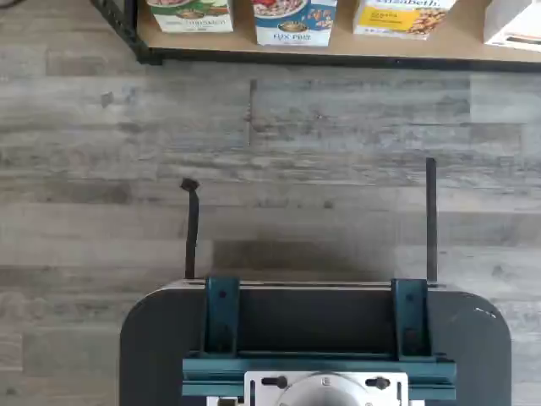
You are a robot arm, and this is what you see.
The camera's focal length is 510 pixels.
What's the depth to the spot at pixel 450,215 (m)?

~0.977 metres

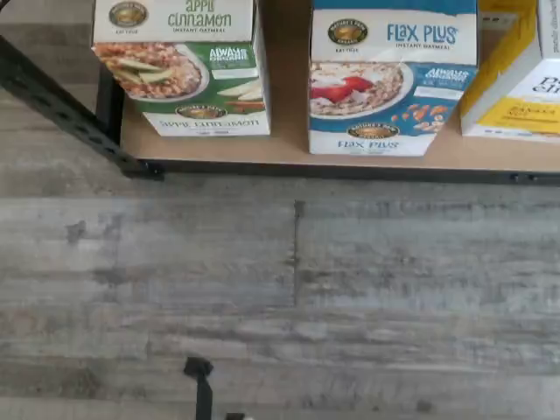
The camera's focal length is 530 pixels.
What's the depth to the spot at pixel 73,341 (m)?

~0.656 metres

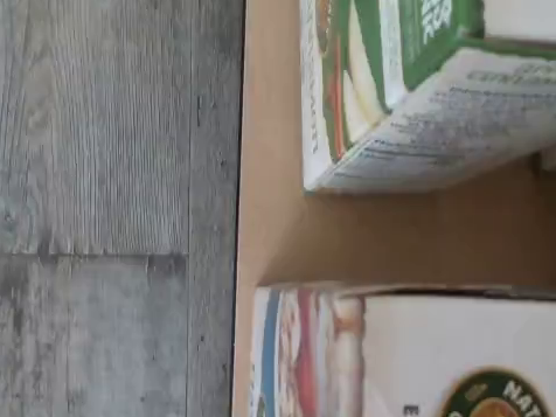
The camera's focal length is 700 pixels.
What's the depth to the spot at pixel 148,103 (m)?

~0.408 metres

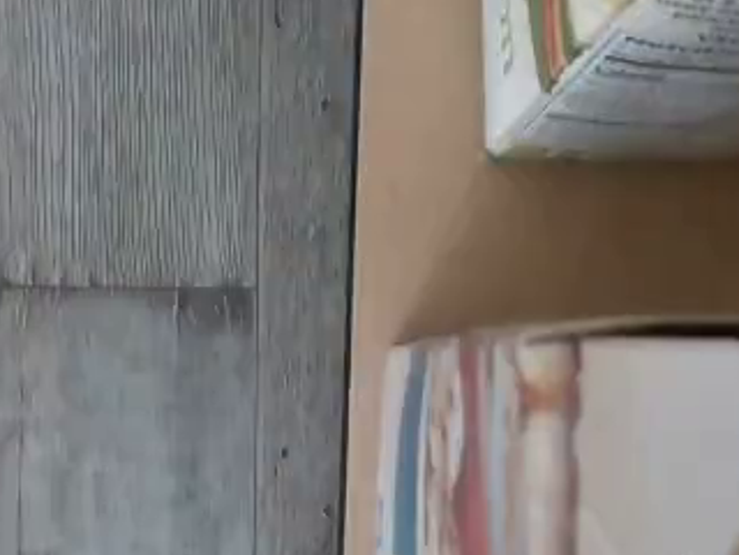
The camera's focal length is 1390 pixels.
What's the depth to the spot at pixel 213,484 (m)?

~0.393 metres

